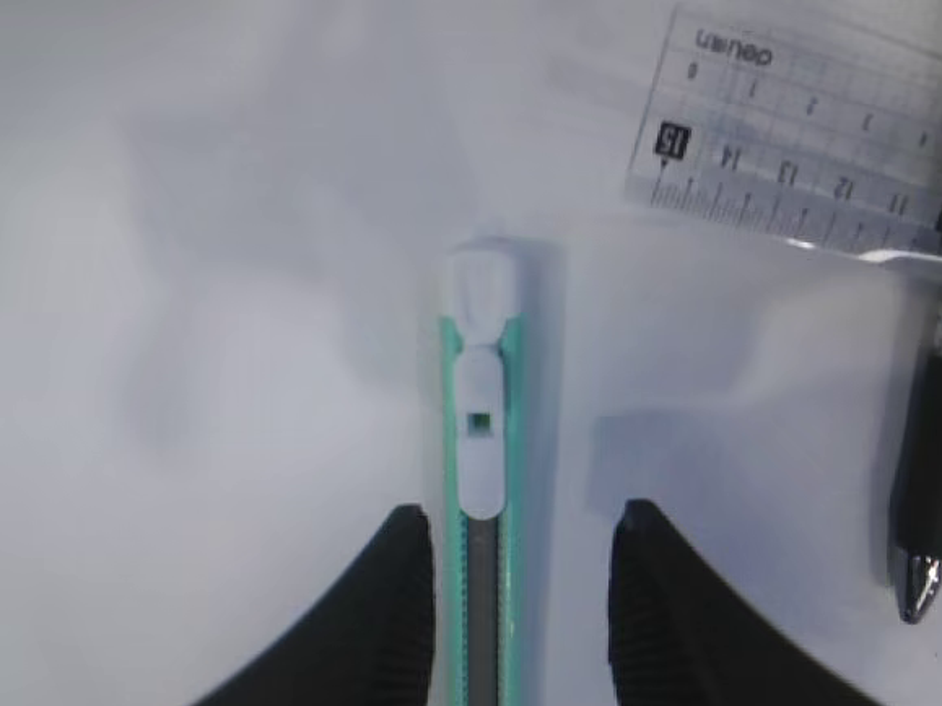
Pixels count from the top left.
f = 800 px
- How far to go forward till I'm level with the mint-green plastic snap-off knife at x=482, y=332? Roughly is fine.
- Around 3 cm to go.
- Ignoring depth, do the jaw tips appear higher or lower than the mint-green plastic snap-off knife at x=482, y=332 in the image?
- The jaw tips are lower in the image.
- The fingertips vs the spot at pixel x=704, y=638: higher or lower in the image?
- The fingertips are higher in the image.
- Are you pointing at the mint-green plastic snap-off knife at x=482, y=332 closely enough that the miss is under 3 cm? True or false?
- true
